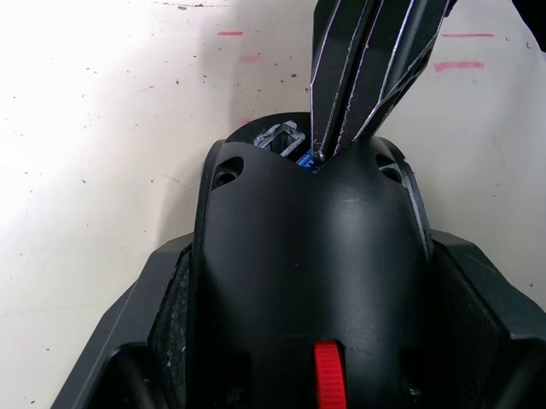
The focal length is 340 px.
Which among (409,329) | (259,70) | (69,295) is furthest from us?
(259,70)

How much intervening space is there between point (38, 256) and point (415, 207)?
109 mm

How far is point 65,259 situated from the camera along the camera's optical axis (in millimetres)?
99

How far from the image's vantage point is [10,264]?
3.88 inches

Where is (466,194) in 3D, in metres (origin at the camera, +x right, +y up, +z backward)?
(0.066, 0.003, -0.115)

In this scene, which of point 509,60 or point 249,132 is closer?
point 249,132

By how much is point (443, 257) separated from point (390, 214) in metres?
0.02

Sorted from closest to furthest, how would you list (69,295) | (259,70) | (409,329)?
(409,329) < (69,295) < (259,70)

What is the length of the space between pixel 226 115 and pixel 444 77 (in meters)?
0.09

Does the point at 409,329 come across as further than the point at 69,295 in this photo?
No

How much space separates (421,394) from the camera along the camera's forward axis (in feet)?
0.22

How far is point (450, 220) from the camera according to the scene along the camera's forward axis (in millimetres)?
112

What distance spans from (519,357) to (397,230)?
34 mm

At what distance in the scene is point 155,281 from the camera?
2.68 inches

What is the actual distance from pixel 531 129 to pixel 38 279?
0.585 ft

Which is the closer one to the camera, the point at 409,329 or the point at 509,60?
the point at 409,329

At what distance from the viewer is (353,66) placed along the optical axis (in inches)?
3.29

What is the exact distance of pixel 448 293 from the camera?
0.250 feet

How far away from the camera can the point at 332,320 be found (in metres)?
0.07

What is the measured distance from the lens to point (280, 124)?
0.09m

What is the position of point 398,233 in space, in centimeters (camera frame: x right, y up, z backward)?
(3.0, -0.7, -8.1)

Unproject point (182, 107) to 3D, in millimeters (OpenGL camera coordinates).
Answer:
(-36, 37, -130)

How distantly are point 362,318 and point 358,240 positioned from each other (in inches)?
0.68
